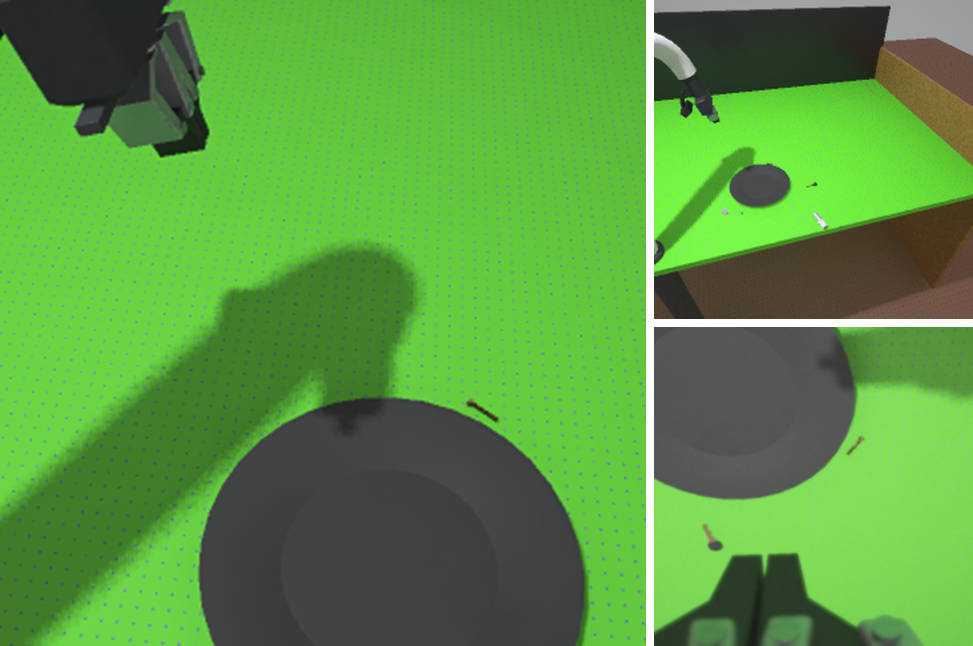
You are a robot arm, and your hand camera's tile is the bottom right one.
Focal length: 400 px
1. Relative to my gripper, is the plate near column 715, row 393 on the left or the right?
Left.
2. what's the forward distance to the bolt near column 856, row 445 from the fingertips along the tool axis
31.7 centimeters.
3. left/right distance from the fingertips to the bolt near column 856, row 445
Right 5.9 centimeters.
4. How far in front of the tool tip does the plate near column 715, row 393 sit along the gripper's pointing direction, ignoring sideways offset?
30.2 centimeters.
